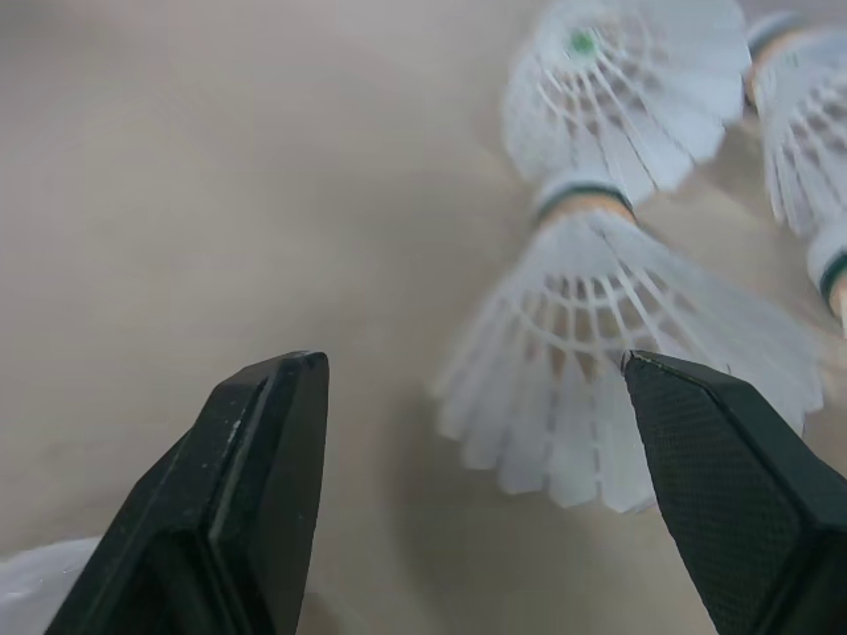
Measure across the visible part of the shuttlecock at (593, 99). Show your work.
Real size ≈ 7.8 cm
Edge pixels: (504, 99), (743, 99)
Size in the image = 743 − 504 = 239 px
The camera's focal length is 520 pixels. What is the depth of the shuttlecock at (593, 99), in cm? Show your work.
Distance from the camera = focal length × real size / size in the image = 520 × 7.8 / 239 = 17.0 cm
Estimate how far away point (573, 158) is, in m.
0.167
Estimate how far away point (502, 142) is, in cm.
17.1
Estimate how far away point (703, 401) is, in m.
0.074
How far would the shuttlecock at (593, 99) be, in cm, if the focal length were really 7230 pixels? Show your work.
Distance from the camera = focal length × real size / size in the image = 7230 × 7.8 / 239 = 236.0 cm
